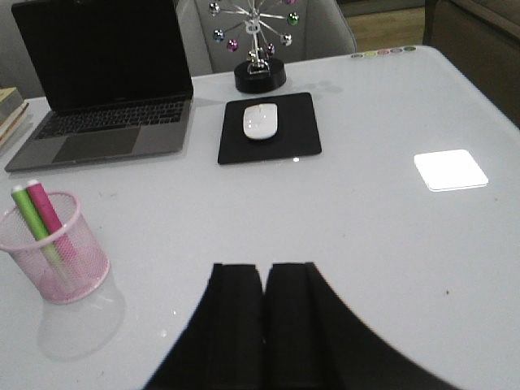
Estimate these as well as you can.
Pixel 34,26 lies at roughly 75.2 centimeters from the camera.
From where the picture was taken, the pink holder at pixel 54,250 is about 40.8 centimeters away.
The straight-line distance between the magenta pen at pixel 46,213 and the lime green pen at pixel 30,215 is 1.5 centimeters.
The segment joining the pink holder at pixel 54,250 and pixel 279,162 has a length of 32.7 centimeters.
